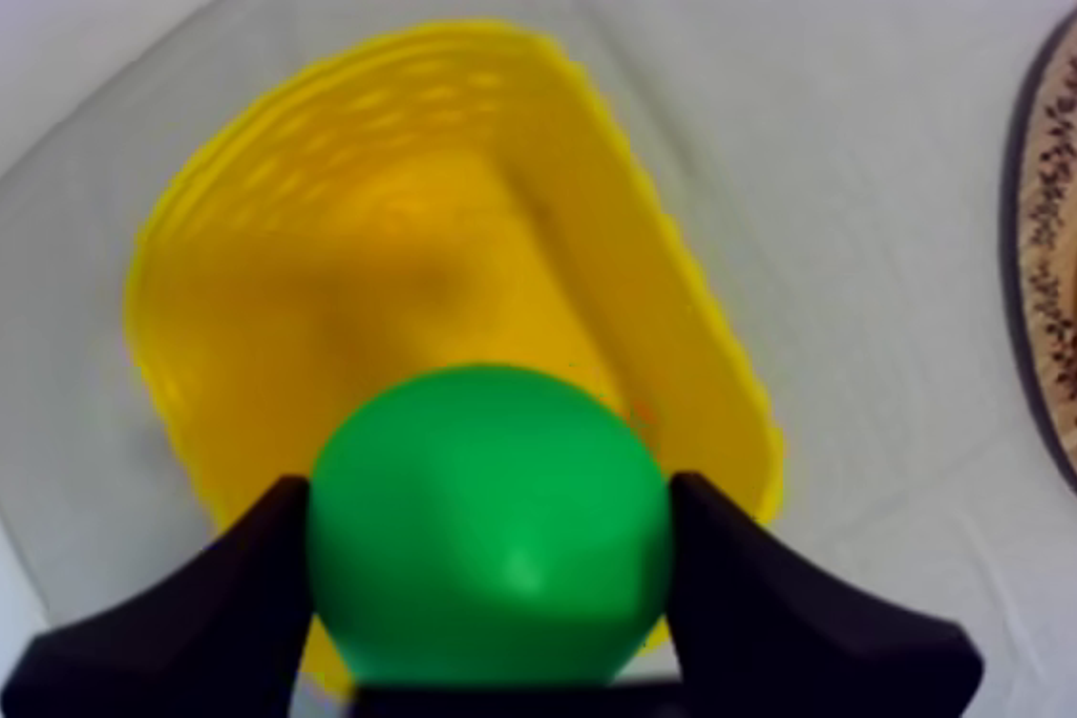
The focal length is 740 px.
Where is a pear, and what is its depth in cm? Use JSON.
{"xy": [491, 527], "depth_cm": 10.9}
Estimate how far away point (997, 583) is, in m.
0.304
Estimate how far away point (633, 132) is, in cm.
32.1
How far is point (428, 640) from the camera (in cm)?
11.0
